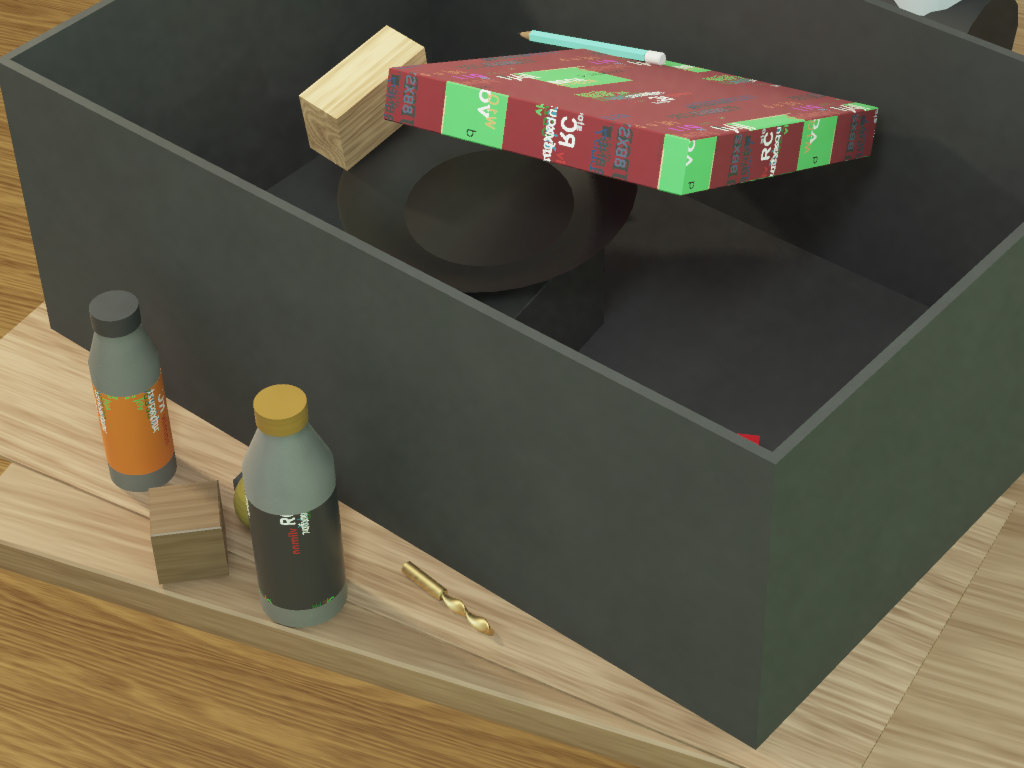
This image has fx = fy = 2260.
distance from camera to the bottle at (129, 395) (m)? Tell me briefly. About 1.39 metres.
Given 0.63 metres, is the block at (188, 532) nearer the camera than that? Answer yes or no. no
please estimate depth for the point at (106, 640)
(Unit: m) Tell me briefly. Estimated at 2.27 metres.
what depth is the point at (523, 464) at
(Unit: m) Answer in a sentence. It's roughly 1.28 metres from the lens.
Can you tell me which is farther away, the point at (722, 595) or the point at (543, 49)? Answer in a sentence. The point at (543, 49), it's more distant.
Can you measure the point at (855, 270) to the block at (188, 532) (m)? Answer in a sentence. My estimate is 0.52 metres.
